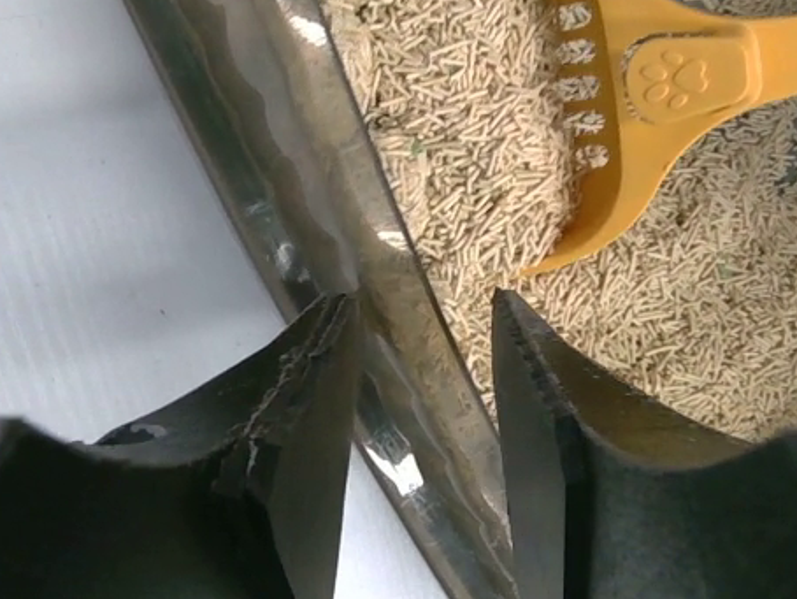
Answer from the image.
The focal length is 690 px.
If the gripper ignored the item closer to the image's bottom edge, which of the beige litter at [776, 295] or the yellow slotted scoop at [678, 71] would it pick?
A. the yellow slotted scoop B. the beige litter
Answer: A. the yellow slotted scoop
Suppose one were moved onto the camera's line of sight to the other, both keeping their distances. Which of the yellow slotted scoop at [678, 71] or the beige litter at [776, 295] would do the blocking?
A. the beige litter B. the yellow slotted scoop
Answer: B. the yellow slotted scoop
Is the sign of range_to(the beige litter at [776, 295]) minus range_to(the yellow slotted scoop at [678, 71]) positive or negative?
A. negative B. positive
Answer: B. positive
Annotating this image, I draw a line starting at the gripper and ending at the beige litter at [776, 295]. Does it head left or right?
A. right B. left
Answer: A. right
